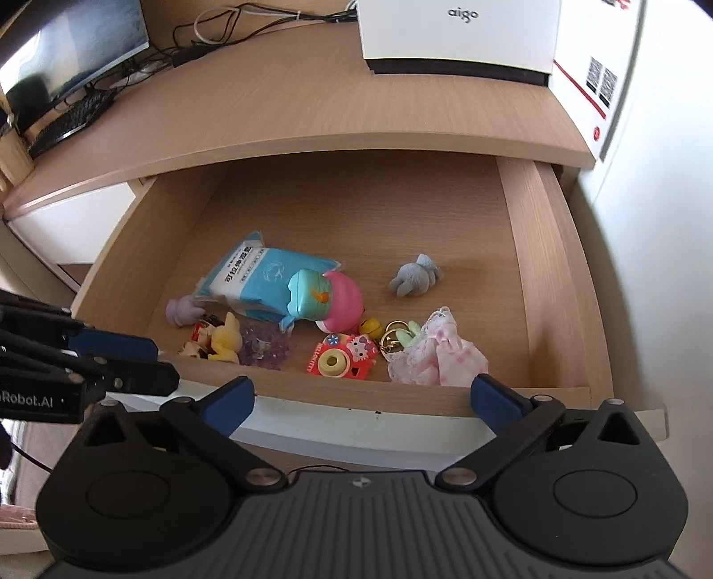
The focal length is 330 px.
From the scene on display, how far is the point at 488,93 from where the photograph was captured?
26.1 centimetres

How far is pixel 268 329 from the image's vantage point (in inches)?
11.34

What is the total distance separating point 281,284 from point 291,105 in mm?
177

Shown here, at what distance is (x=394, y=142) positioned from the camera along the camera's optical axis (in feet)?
0.78

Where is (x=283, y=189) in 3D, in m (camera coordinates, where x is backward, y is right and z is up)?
(-0.393, -0.100, 0.139)

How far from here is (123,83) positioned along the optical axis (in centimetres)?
58.3

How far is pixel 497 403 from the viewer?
10.3 cm

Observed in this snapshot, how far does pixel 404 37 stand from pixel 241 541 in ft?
1.26

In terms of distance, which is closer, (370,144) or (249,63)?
(370,144)

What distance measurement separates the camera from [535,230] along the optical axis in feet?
0.81

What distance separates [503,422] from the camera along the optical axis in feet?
0.32

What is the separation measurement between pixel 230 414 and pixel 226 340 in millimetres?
179

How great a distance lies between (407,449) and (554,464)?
84 millimetres

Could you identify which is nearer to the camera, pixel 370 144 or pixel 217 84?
pixel 370 144

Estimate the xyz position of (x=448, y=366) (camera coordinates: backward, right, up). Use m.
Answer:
(-0.194, 0.051, -0.040)

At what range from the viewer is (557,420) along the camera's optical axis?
0.249ft

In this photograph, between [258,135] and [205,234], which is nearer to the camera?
[258,135]
